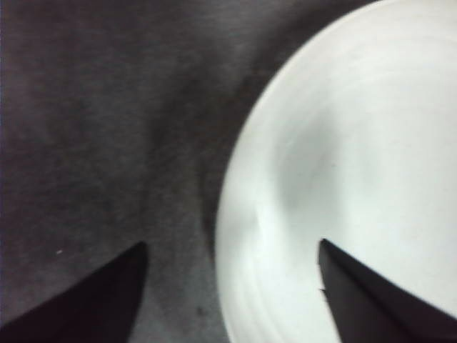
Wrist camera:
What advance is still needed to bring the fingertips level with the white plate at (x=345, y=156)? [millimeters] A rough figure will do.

40 mm

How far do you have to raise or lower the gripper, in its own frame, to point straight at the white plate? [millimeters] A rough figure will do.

24 mm up

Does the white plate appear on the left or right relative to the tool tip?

right

